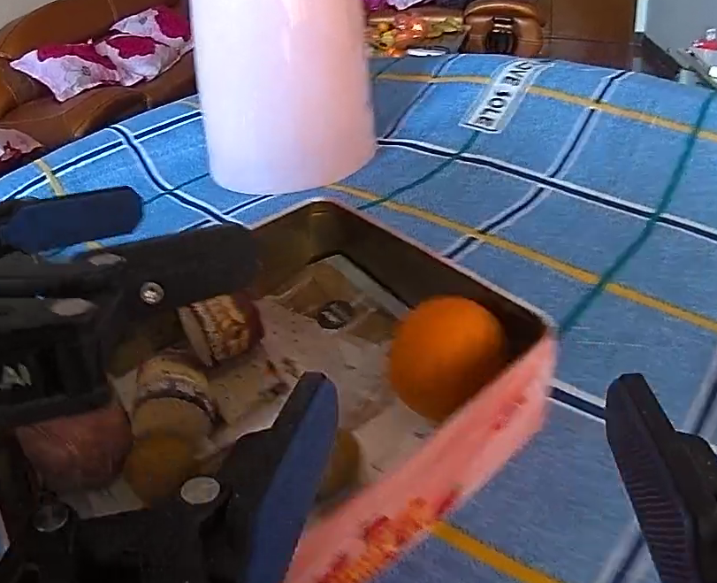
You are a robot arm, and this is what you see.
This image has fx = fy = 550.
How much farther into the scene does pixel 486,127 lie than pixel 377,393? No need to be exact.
Approximately 17 centimetres.
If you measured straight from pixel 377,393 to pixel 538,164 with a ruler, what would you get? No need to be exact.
About 22 centimetres apart.
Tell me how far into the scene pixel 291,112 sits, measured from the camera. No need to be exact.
Depth: 36 centimetres.
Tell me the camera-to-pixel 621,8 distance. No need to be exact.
I'd say 353 centimetres.
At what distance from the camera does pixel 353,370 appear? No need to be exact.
Roughly 24 centimetres.
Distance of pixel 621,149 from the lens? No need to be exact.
Roughly 33 centimetres from the viewpoint.
